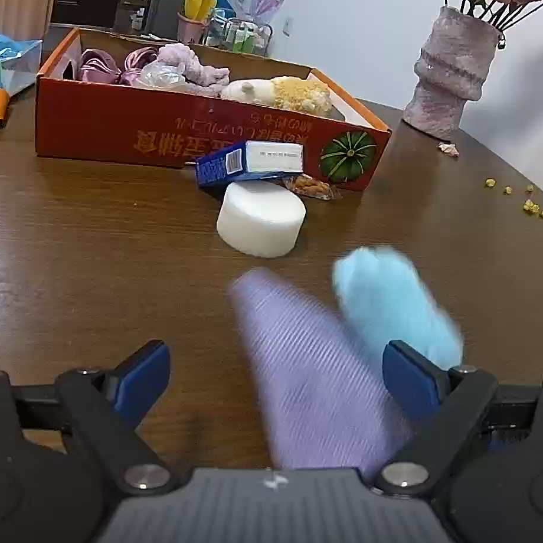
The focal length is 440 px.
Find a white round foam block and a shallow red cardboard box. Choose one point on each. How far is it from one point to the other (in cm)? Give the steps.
White round foam block: pixel (261, 216), depth ≈ 29.6 cm
Shallow red cardboard box: pixel (84, 121), depth ≈ 32.3 cm
Difference across the image ≈ 16.6 cm
Depth difference = 32.3 - 29.6 = 2.7 cm
Straight-line distance = √(difference across the image² + depth difference²) = √(16.6² + 2.7²) = 16.8 cm
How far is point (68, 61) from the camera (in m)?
0.39
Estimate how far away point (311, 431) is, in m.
0.19
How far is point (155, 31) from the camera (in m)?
2.81
